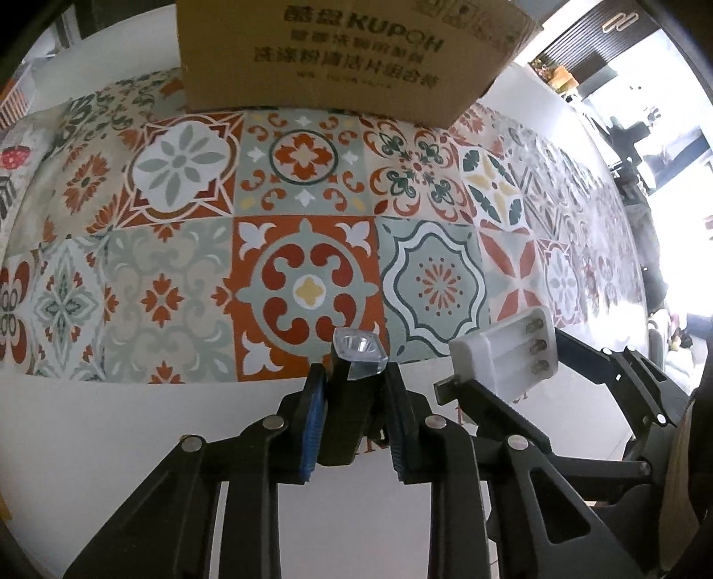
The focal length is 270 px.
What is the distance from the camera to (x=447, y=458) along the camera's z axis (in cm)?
6.1

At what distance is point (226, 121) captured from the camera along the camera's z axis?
0.162 metres

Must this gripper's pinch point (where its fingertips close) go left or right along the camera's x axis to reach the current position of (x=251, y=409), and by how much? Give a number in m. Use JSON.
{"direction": "left", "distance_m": 0.059}

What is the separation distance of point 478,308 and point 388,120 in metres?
0.181

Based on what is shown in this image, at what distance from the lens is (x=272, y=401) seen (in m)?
0.148

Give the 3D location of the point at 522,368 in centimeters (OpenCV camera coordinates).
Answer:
(9.9, 3.9, 13.6)

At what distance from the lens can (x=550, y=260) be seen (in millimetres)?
242

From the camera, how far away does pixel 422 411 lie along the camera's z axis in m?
0.088

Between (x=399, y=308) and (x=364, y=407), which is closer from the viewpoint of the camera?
(x=364, y=407)

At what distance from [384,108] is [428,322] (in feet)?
0.586

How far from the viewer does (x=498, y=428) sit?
0.093 metres

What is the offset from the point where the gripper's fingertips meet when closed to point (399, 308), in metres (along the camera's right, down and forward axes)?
(0.030, -0.031, 0.048)

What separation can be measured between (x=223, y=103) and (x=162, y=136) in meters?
0.054

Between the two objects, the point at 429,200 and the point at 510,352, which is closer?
the point at 510,352

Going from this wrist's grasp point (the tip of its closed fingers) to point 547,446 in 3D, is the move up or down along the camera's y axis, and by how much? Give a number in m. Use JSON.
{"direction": "down", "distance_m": 0.019}

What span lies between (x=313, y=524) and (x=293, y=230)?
198 mm

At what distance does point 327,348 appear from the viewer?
0.162 m

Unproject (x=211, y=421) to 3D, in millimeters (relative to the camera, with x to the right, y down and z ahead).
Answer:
(-84, 70, 135)

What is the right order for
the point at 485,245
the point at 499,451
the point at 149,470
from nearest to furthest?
the point at 499,451 < the point at 149,470 < the point at 485,245

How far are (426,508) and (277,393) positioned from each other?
0.486ft

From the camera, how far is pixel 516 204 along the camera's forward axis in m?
0.237

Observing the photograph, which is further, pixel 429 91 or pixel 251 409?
pixel 429 91

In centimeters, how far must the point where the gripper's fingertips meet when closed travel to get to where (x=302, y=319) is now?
4.9

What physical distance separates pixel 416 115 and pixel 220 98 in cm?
16.4

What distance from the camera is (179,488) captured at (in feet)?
0.156

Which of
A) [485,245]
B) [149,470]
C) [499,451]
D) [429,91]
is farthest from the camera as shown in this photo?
[485,245]

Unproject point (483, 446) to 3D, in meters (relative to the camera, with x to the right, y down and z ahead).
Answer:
(0.040, 0.045, 0.070)
